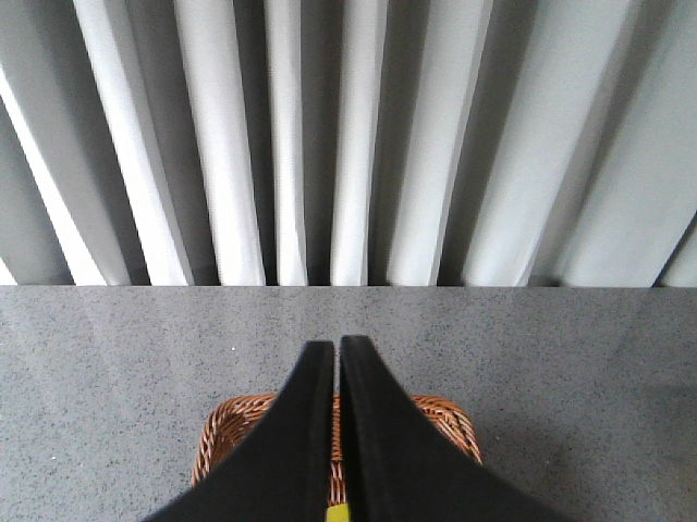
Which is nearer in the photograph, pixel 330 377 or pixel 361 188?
pixel 330 377

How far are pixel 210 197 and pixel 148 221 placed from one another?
3.18 inches

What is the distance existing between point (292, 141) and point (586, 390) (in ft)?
1.419

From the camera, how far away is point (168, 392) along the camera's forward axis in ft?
1.915

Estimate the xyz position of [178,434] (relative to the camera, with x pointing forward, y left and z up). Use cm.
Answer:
(54.6, 17.4, -20.1)

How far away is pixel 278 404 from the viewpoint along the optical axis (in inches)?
3.30

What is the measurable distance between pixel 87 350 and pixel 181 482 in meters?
0.208

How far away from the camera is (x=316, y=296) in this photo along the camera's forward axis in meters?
0.701

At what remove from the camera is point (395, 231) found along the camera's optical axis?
2.213ft

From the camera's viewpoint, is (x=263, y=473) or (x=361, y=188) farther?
(x=361, y=188)

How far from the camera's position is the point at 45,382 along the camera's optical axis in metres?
0.587

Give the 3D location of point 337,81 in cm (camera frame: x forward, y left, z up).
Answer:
(54.8, 1.2, 16.0)

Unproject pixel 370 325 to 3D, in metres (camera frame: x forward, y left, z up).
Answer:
(0.669, -0.027, -0.111)

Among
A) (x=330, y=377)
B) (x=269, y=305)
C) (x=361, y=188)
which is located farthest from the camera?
(x=269, y=305)

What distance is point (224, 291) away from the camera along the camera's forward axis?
0.700 metres

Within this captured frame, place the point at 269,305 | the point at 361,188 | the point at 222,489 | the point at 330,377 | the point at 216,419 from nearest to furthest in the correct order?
the point at 222,489
the point at 330,377
the point at 216,419
the point at 361,188
the point at 269,305

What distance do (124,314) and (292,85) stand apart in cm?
35.7

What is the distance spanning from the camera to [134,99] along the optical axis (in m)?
0.532

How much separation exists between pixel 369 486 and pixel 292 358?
22.49 inches

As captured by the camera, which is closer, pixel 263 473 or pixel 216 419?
pixel 263 473

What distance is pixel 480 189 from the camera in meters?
0.652

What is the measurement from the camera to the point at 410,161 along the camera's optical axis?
599 millimetres

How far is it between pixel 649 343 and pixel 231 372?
1.670ft
